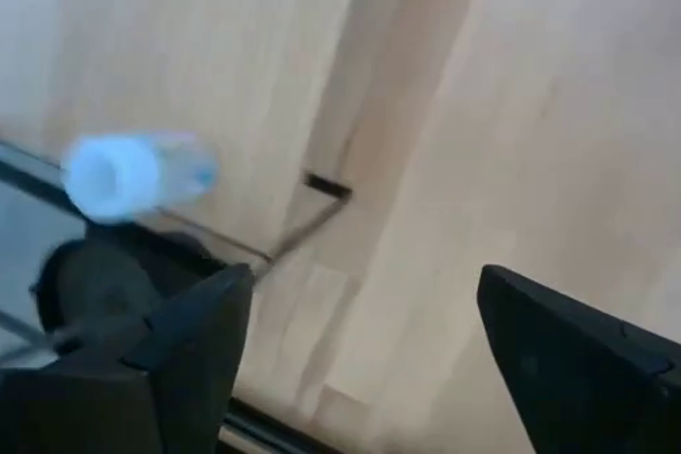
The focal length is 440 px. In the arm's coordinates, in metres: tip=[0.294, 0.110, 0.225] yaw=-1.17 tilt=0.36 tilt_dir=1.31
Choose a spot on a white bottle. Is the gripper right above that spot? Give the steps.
White bottle: pixel (133, 174)
Where the gripper would land: (428, 200)
Error right in the picture ≈ -0.097 m
Error up in the picture ≈ 0.027 m
Picture right, in the arm's axes = (cos(yaw), sin(yaw)) = (cos(-1.17), sin(-1.17)) = (0.390, -0.921)
Picture up, in the arm's axes = (-sin(yaw), cos(yaw)) = (0.921, 0.390)
Move = error right · picture right + error up · picture up = -0.097 · (0.390, -0.921) + 0.027 · (0.921, 0.390) = (-0.013, 0.100) m
Goal = tip + move = (0.294, 0.110) + (-0.013, 0.100) = (0.281, 0.210) m
Length of the move = √((-0.013)² + 0.100²) = 0.101 m
Lined up (within 0.02 m)? 0.101 ≥ 0.02, so no
